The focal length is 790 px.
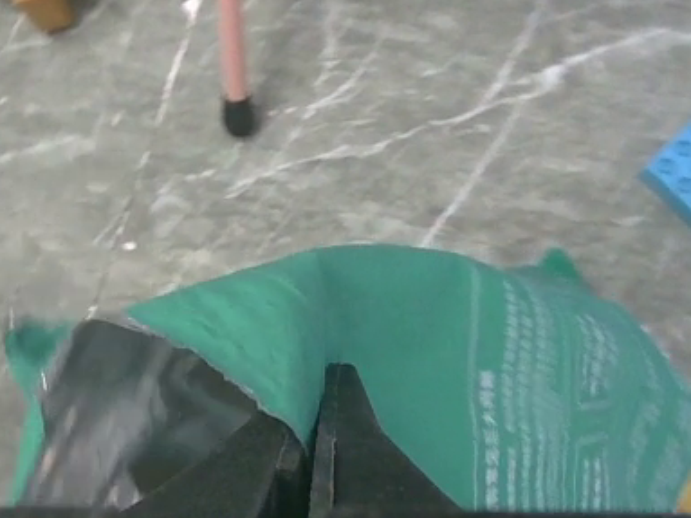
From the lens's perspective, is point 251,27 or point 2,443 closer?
point 2,443

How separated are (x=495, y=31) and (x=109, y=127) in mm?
252

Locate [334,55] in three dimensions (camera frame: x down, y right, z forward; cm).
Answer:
(-12.9, -0.7, 50.1)

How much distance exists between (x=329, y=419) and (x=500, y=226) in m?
0.386

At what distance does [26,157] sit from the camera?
49.4 centimetres

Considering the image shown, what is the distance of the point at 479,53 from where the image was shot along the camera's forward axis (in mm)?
499

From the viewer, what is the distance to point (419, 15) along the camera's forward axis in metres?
0.505

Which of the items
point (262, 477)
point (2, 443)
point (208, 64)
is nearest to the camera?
point (262, 477)

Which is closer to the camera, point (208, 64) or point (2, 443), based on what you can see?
point (2, 443)

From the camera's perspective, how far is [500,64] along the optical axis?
1.633 ft

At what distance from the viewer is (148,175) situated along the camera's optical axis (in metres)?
0.491

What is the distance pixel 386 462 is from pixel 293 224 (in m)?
0.394

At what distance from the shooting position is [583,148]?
1.596 feet

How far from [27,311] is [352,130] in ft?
0.749

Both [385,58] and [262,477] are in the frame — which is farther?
[385,58]

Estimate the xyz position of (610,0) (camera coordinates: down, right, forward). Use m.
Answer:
(-0.165, 0.170, 0.503)

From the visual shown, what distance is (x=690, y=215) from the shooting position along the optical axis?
466mm

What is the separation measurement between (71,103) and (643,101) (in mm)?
361

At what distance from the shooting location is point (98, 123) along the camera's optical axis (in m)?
0.497

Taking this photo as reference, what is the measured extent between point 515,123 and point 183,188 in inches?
8.29

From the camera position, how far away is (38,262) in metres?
0.483

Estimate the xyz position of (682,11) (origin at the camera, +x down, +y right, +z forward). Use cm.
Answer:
(-15.8, 21.6, 50.1)

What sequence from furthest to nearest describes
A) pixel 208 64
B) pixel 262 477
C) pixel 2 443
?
pixel 208 64
pixel 2 443
pixel 262 477
